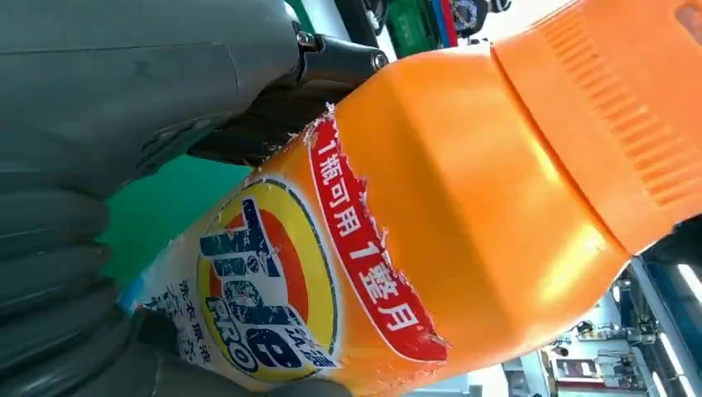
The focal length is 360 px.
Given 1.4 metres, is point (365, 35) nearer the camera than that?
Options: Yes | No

Yes

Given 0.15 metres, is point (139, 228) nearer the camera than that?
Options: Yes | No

No

